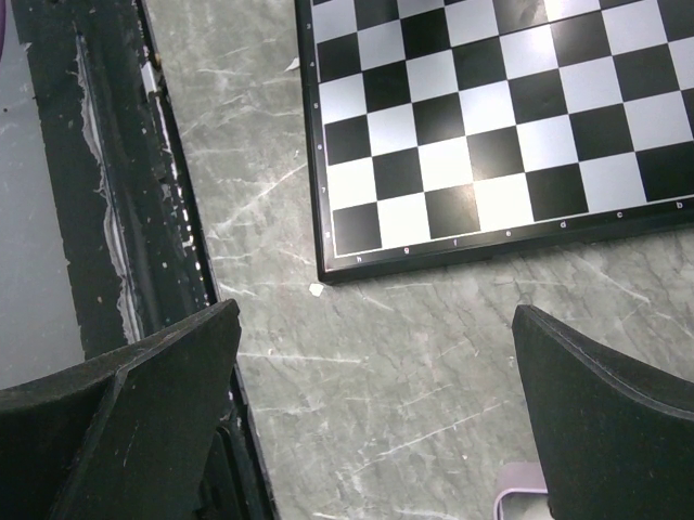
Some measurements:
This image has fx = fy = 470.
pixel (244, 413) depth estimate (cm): 33.6
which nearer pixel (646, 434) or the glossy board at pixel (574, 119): pixel (646, 434)
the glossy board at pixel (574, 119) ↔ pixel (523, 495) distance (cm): 22.6
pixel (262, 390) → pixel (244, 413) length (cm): 2.2
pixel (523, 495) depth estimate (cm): 26.5
